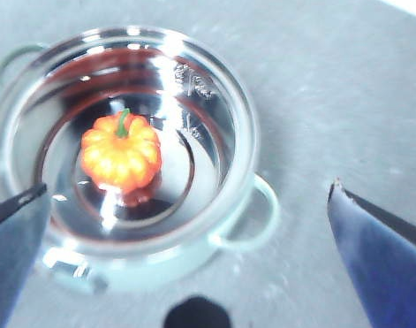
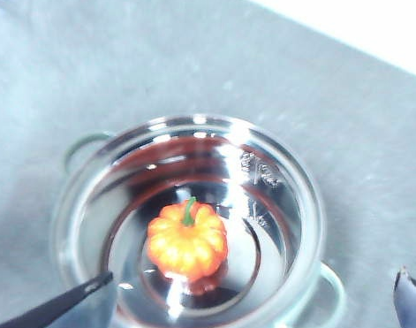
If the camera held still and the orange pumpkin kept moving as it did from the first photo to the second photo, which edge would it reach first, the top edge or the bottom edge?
the bottom edge
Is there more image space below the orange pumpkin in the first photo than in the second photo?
yes
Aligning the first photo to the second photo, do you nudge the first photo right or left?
right
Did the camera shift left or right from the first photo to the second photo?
left
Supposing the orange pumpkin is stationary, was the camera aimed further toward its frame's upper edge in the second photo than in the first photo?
yes
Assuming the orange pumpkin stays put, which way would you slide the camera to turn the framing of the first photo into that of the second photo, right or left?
left
